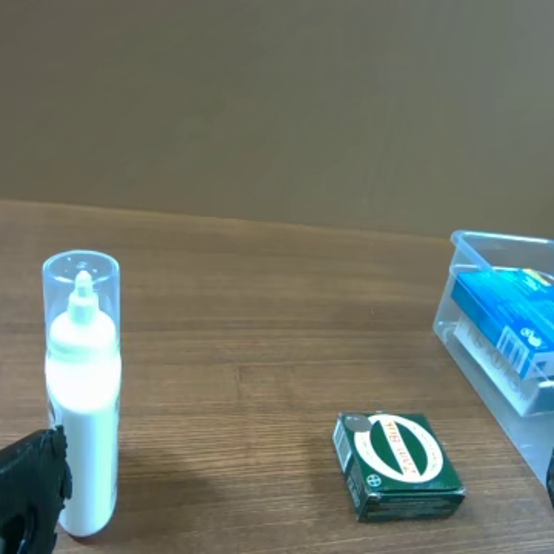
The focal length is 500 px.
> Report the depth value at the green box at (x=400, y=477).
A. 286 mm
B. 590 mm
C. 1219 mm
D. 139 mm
A
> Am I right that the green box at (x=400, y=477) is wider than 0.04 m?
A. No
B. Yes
B
